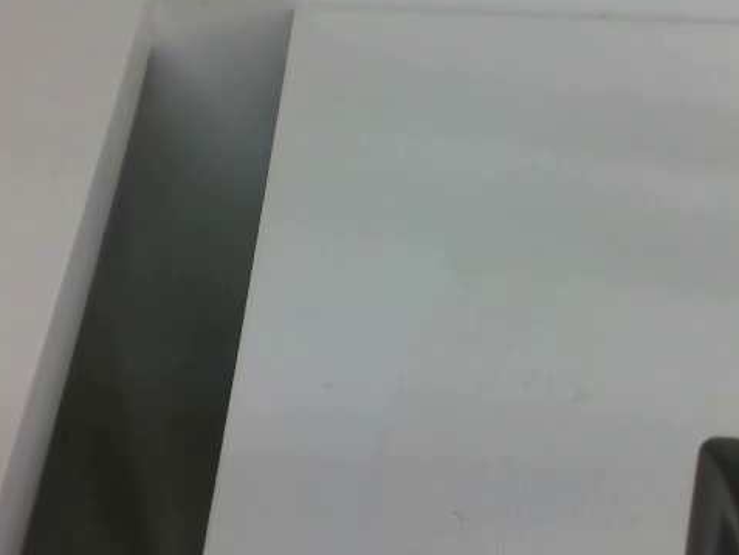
* **3D dist point x=200, y=276 to point x=282, y=501:** 42.4 cm
* **extra depth of point x=182, y=295 over point x=58, y=20:** 17.4 cm
* **point x=200, y=276 distance from viewpoint:** 70.7 cm
* **which farther point x=419, y=84 or point x=282, y=501:** point x=419, y=84
